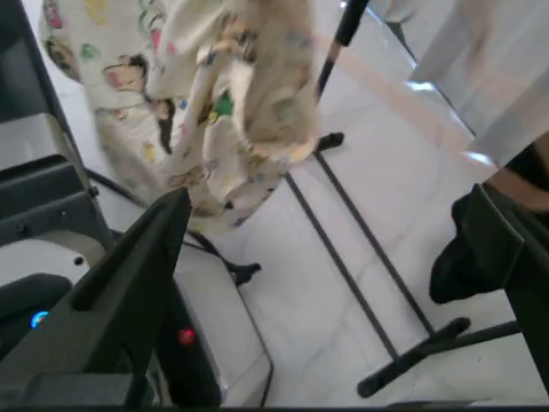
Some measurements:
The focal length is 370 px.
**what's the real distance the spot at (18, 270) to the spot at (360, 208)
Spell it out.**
One hundred three centimetres

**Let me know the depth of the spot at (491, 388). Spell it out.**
One hundred centimetres

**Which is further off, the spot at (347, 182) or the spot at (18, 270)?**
The spot at (347, 182)

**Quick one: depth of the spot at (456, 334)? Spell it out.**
One hundred three centimetres

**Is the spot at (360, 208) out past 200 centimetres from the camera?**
No

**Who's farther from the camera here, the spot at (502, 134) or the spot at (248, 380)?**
The spot at (502, 134)

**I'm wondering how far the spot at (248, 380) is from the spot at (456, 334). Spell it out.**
Sixty-eight centimetres

